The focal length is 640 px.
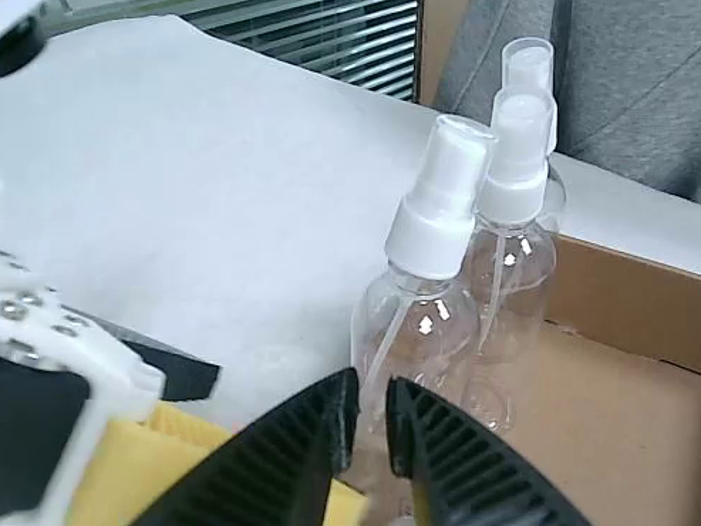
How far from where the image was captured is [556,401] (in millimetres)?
287

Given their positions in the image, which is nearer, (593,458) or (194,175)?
(593,458)

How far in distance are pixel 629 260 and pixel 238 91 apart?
387mm

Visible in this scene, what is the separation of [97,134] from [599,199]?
0.365 metres

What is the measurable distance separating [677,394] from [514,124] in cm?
17.8

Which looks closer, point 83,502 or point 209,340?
point 83,502

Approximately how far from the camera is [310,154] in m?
0.485

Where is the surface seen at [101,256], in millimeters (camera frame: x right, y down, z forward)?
(-142, -3, 384)

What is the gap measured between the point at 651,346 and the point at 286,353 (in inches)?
7.08

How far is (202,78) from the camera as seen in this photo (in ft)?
1.911

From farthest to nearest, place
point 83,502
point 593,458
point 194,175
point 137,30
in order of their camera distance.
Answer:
point 137,30
point 194,175
point 593,458
point 83,502

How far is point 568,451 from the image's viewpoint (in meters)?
0.266

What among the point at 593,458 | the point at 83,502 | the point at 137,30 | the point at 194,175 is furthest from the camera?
the point at 137,30

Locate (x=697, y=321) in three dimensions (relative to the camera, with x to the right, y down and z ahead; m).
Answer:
(0.158, 0.027, 0.282)

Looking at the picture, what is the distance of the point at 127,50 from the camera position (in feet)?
2.044

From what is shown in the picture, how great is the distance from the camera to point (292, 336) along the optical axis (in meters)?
0.334

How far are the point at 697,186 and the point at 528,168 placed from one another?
286 mm

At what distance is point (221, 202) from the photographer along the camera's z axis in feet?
1.425

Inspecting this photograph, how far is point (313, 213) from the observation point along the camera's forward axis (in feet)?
1.399

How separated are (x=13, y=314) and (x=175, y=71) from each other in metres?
0.508

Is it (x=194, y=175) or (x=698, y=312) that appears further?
(x=194, y=175)

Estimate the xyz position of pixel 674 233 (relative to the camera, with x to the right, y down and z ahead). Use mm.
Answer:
(207, -19, 397)

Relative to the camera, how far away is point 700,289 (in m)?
0.272
